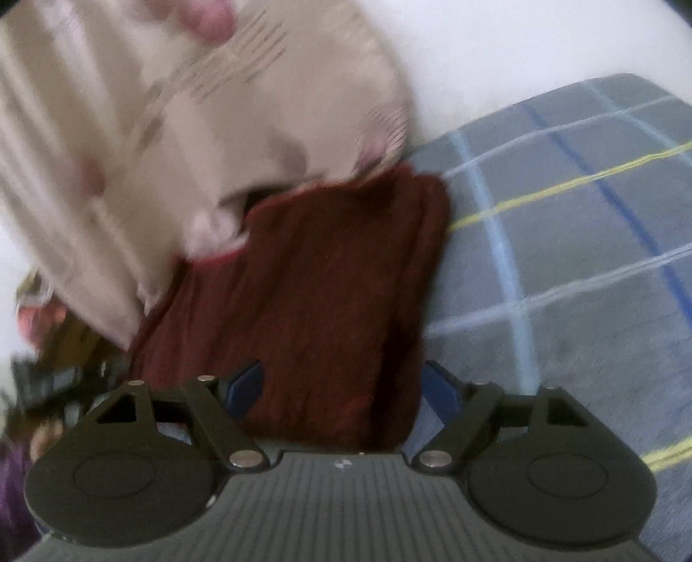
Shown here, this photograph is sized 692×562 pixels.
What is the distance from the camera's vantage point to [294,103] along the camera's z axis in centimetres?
40.5

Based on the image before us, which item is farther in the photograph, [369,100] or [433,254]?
[369,100]

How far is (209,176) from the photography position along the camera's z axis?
43.5 centimetres

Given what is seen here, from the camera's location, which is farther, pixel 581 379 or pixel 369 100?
pixel 369 100

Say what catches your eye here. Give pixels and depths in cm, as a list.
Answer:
- beige leaf-print fabric (216, 130): 39.0 cm
- white wall (519, 52): 27.0 cm

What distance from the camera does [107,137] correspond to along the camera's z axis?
0.470 meters

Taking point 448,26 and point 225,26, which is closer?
point 448,26

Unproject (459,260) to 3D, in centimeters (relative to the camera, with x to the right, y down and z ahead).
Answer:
(8.5, -2.3, 22.6)

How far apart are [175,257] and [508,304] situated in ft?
2.220

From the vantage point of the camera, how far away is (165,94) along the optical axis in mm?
333

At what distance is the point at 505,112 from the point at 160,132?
0.578 meters

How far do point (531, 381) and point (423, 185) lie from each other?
19.6cm

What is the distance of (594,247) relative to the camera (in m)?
0.155

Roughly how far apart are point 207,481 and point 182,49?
496 millimetres

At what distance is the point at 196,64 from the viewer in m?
0.326

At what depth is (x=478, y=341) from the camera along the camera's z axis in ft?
0.565

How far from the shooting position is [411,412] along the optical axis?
0.533 ft

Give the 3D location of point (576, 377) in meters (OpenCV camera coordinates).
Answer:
(0.110, 0.040, 0.120)
